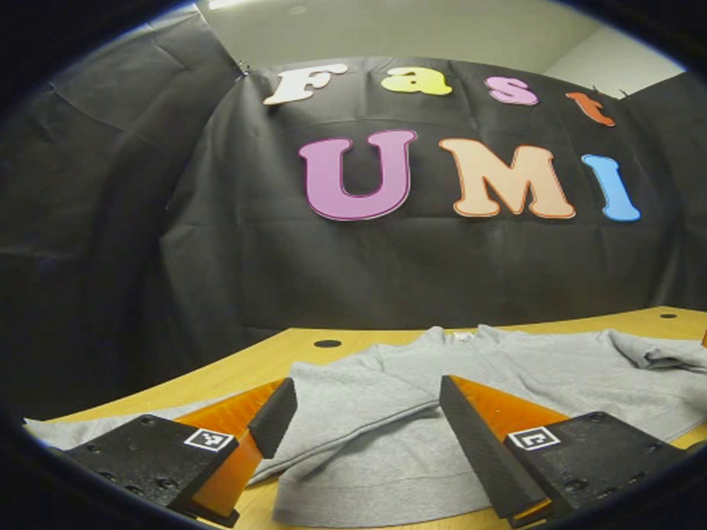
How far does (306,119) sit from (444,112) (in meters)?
0.387

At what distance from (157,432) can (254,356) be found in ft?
1.380

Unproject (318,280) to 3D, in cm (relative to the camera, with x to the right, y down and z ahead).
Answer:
(-8.4, 4.1, 68.0)

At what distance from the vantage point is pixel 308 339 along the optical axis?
595 mm

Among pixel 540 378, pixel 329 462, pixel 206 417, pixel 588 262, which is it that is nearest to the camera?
pixel 206 417

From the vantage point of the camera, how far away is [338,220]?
0.686 metres

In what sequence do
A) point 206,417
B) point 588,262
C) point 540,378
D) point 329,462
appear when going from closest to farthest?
point 206,417
point 329,462
point 540,378
point 588,262

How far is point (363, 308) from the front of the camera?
0.665 m

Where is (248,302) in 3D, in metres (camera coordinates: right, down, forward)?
(-0.273, 0.110, 0.709)

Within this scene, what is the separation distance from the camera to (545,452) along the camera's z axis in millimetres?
50

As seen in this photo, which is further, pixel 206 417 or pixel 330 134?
pixel 330 134

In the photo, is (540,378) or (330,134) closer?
(540,378)

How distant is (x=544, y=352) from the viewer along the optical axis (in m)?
0.344

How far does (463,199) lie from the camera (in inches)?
25.28

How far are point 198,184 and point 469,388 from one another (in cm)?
84.3

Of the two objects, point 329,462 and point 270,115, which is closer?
point 329,462

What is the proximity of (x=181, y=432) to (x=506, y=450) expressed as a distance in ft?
0.338

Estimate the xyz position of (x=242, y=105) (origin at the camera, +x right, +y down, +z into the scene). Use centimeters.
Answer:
(-36.1, -57.7, 74.1)

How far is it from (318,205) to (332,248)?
127 mm

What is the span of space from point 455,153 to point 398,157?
14.8cm

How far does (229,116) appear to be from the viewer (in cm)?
74.3

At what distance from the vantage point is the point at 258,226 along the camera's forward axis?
0.710m

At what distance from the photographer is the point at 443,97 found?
681mm
